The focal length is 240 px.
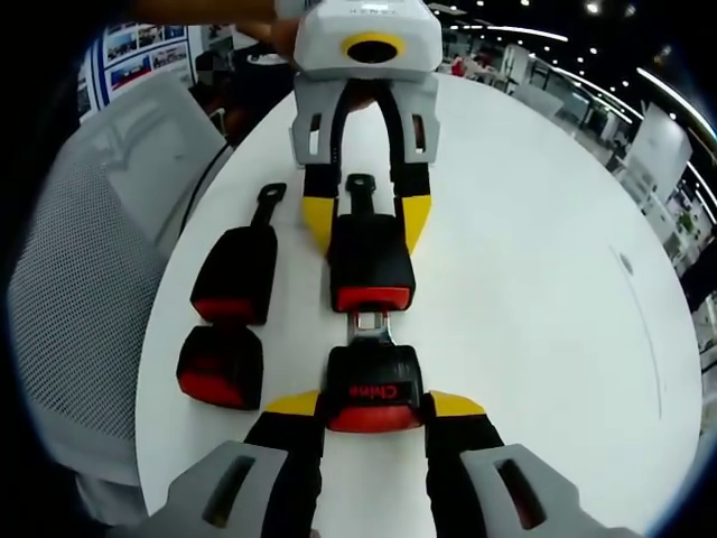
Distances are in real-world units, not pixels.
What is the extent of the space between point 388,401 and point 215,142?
0.395 m

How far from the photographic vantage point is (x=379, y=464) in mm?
109

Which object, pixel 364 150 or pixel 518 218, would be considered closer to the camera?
pixel 518 218

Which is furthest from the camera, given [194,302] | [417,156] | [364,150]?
[364,150]

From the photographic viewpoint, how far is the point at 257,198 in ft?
0.713

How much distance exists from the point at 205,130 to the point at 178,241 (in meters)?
0.193

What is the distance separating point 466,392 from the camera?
0.441ft

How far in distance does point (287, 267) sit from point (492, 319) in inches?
6.50

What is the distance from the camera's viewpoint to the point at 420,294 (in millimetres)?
174

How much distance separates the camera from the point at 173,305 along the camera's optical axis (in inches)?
6.08

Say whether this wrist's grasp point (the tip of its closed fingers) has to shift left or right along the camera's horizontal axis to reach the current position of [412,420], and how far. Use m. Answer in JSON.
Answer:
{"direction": "right", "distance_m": 0.019}

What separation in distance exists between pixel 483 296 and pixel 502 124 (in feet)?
1.900

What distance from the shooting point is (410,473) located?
0.347 feet

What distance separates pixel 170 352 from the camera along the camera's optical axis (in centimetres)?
13.3

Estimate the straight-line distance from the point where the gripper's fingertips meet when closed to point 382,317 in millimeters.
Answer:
45

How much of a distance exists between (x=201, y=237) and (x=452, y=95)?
816 millimetres

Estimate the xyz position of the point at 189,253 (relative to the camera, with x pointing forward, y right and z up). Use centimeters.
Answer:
(18.4, -16.9, 2.5)

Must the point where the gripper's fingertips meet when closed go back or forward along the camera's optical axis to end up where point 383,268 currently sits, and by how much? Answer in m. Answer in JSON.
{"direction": "forward", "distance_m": 0.020}

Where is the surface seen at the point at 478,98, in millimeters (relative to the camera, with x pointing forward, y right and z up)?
(634, 431, 688)

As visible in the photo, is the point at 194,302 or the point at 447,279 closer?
the point at 194,302

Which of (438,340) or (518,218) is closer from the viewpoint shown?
(438,340)

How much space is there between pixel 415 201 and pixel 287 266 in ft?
0.356

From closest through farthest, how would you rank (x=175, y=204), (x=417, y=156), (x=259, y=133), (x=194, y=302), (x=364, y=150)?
(x=194, y=302) → (x=417, y=156) → (x=175, y=204) → (x=364, y=150) → (x=259, y=133)

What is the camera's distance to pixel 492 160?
1.029ft

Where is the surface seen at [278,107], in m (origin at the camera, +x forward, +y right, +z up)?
(0.430, -0.206, 0.408)

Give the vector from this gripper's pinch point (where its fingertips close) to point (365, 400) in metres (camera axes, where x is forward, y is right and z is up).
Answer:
(-0.023, -0.004, 0.005)

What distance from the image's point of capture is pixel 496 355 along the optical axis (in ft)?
0.487
